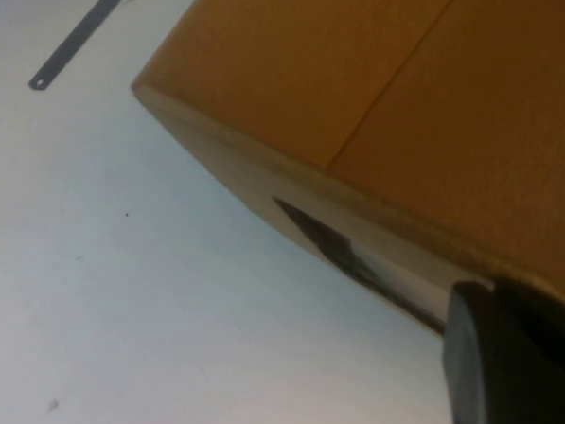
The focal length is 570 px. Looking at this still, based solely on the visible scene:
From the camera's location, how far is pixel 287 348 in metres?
0.40

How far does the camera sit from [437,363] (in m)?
0.37

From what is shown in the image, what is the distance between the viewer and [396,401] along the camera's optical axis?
0.37 metres

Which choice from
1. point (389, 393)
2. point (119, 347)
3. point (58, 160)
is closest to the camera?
point (389, 393)

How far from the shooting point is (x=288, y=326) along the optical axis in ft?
1.35

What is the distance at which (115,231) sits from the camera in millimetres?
498

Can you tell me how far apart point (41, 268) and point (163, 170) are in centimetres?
13.6

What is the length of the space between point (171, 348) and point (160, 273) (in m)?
0.07

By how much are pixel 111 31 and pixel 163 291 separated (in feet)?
1.13

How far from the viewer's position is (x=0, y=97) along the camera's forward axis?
637 mm

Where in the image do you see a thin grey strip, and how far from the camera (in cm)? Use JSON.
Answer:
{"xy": [76, 44], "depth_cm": 65.0}

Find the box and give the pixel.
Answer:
(355, 67)

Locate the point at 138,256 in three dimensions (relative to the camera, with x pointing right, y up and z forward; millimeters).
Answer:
(-121, -37, 478)

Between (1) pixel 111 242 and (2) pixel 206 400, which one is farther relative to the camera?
(1) pixel 111 242

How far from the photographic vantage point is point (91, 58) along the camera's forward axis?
0.63 metres

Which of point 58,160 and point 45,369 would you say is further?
point 58,160

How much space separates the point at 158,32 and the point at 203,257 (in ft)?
0.97

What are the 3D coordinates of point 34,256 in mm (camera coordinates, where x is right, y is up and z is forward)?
(-220, -39, 506)

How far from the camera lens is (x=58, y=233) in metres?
0.51
